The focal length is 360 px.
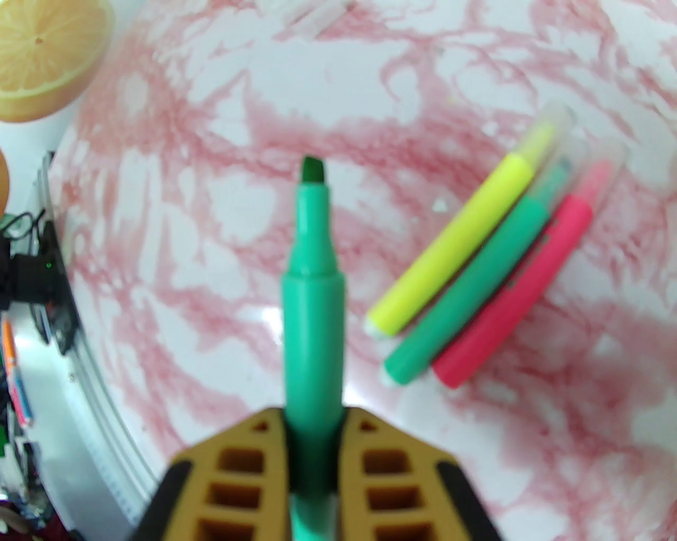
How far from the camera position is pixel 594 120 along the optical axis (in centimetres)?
11.3

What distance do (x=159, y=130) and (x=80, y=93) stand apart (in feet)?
1.405

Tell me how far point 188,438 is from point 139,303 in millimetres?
109

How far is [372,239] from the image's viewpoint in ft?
0.531

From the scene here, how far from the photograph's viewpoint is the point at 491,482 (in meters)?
0.117

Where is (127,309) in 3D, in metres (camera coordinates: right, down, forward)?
(-0.154, 0.043, 0.255)

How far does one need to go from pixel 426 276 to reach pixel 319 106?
11.3 centimetres

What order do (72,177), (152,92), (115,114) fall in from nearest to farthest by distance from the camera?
(152,92), (115,114), (72,177)

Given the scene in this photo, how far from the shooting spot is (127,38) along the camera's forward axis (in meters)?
0.368

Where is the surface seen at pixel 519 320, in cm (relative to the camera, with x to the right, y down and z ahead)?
(7.7, 2.5, 11.7)

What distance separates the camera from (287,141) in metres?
0.194

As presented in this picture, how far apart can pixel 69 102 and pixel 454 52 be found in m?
0.652

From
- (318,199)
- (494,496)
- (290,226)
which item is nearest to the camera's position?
(318,199)

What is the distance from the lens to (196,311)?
0.212 metres

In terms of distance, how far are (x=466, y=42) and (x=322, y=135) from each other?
9.7 centimetres

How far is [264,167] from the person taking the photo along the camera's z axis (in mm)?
199

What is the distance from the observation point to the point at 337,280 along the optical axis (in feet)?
0.242

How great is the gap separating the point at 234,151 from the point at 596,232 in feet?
0.676

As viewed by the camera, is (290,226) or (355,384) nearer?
(355,384)

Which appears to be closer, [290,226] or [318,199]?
[318,199]

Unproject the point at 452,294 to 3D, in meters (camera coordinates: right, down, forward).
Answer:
(0.052, 0.015, 0.129)

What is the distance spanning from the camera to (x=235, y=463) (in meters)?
0.068

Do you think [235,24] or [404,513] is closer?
[404,513]
